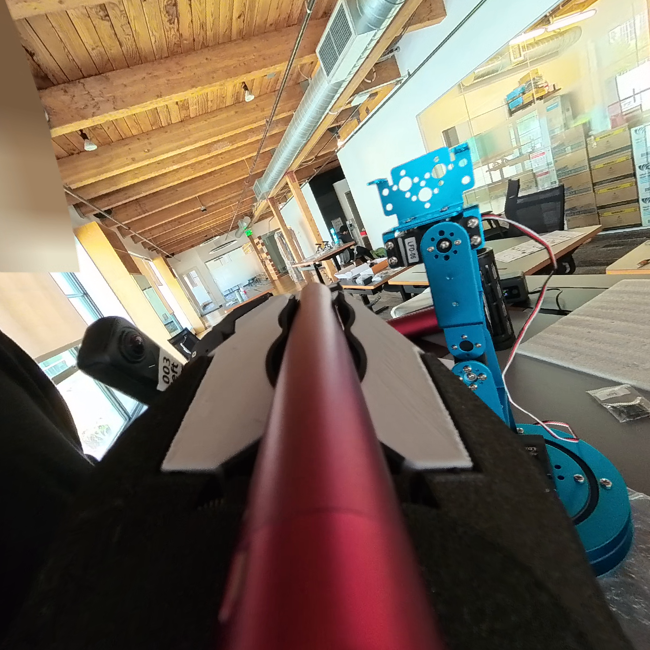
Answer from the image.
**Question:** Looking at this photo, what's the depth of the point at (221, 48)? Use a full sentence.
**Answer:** The point at (221, 48) sits 117 inches from the camera.

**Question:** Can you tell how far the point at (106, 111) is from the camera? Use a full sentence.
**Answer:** The point at (106, 111) has a depth from the camera of 106 inches.

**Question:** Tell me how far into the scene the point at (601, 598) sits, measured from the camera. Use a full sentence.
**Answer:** The estimated depth of the point at (601, 598) from the camera is 2 inches.

